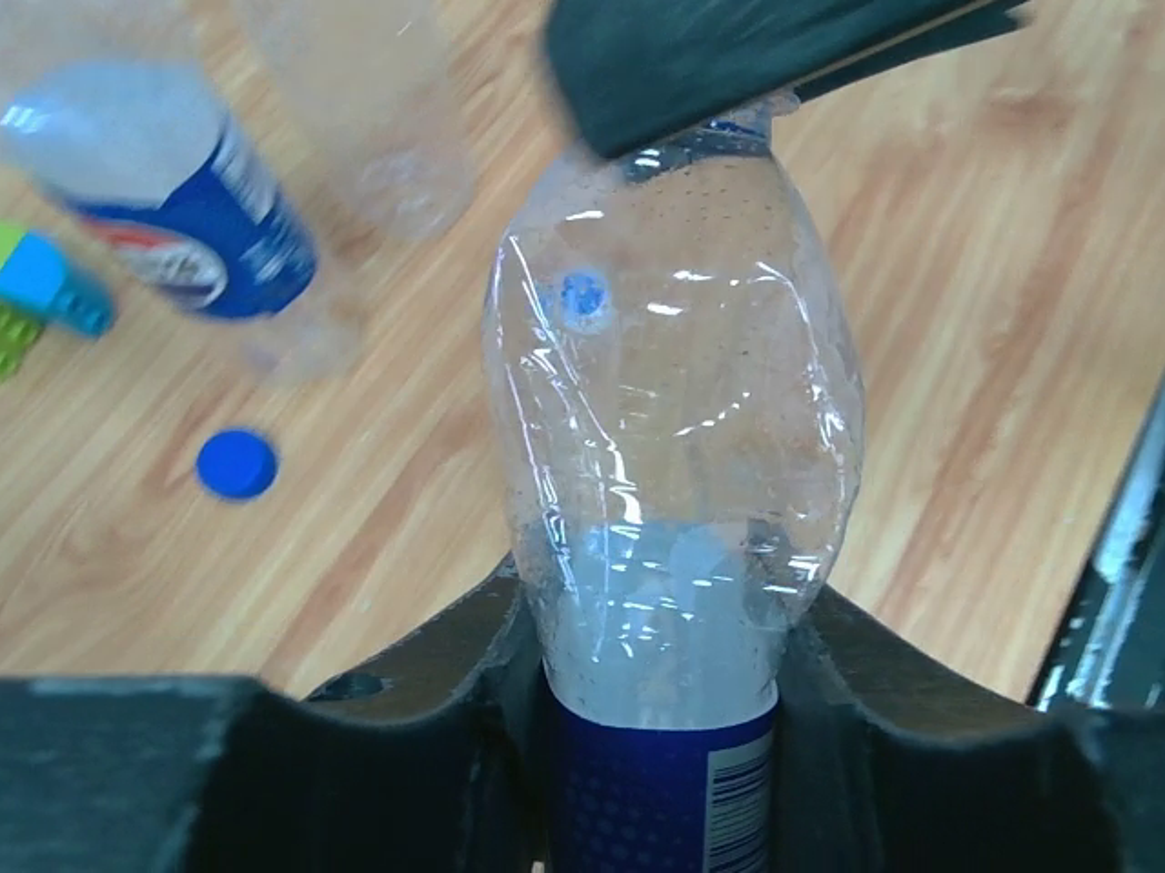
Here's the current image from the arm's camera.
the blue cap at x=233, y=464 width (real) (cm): 3
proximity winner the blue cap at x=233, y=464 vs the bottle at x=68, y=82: bottle
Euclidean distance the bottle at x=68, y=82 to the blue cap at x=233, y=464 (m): 0.17
